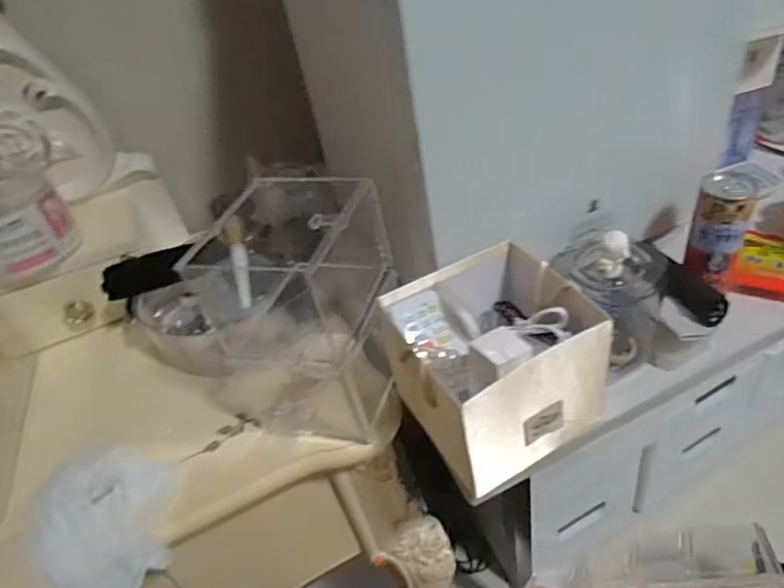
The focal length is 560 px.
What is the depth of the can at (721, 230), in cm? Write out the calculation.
Opposite edges: (737, 169), (701, 278)
Actual size ~ 11.4 cm
Size in the image = sqrt((737 - 701)**2 + (278 - 169)**2) = 115 px
Distance from the camera = focal length * actual size / size in the image = 560 * 11.4 / 115 = 55.5 cm
